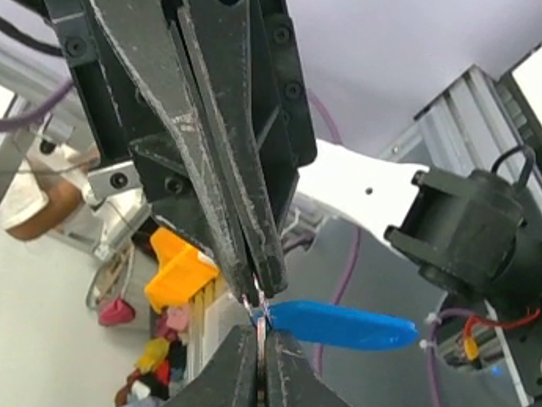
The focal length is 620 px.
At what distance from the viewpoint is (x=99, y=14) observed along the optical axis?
0.531 feet

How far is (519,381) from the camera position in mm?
487

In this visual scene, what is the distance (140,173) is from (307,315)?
79 millimetres

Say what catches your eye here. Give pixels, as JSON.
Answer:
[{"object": "keyring", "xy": [340, 324]}]

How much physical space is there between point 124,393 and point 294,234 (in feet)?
6.234

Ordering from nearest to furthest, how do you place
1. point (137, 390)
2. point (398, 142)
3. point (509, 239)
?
point (509, 239) < point (398, 142) < point (137, 390)

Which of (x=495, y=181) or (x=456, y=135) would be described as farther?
(x=456, y=135)

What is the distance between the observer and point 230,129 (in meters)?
0.154

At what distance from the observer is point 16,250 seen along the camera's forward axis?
2.709 metres

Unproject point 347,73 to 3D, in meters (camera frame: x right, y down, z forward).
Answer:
(0.087, -0.146, 0.716)

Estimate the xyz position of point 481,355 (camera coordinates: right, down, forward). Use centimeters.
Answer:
(18.2, 13.2, 52.3)

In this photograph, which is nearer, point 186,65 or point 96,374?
point 186,65

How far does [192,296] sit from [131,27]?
2.923 feet

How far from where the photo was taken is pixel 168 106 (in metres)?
0.157

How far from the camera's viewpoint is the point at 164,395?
2449 mm

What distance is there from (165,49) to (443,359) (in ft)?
1.544

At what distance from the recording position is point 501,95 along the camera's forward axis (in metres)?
0.689

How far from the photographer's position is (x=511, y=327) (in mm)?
508
